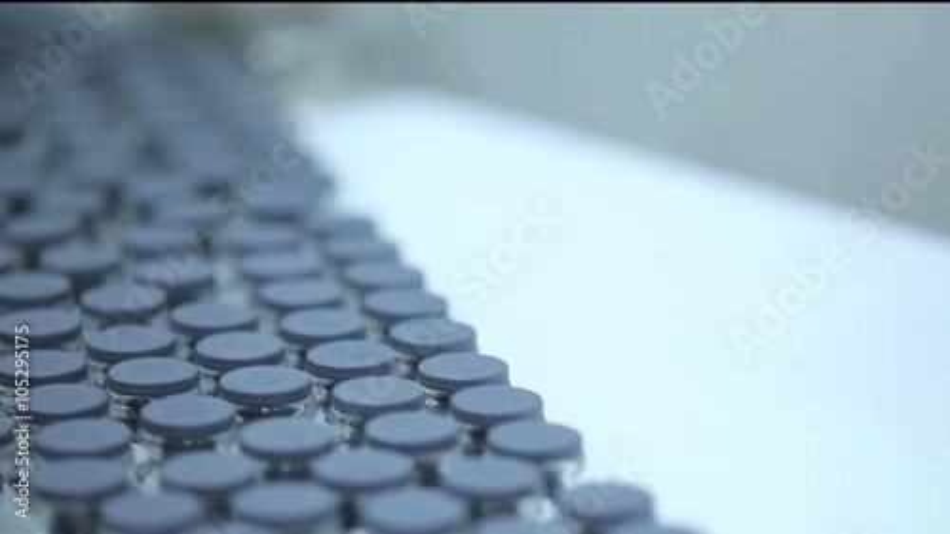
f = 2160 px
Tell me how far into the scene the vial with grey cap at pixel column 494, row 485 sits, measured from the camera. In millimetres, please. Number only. 426
